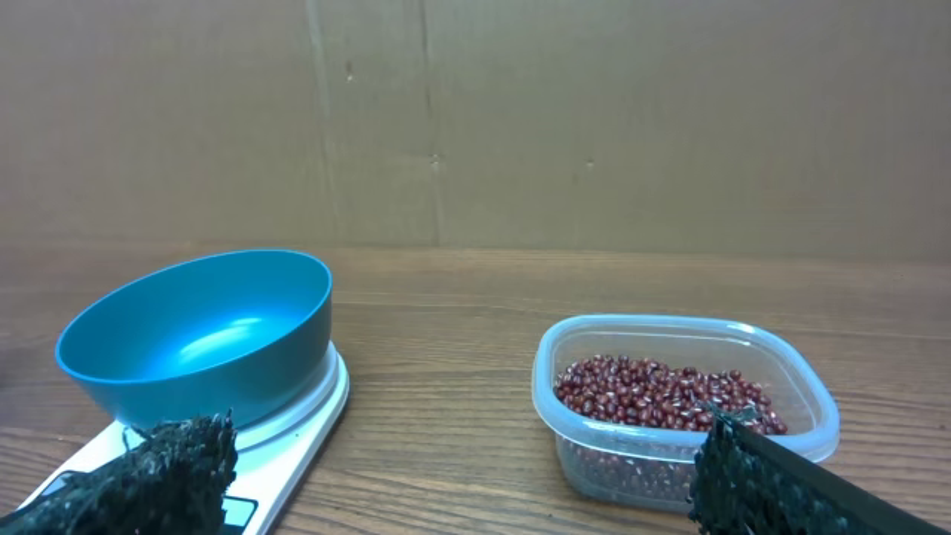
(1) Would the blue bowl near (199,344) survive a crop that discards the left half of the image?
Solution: no
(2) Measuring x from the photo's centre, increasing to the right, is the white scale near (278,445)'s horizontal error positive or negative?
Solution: negative
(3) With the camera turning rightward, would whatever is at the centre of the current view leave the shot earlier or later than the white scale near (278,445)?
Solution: later
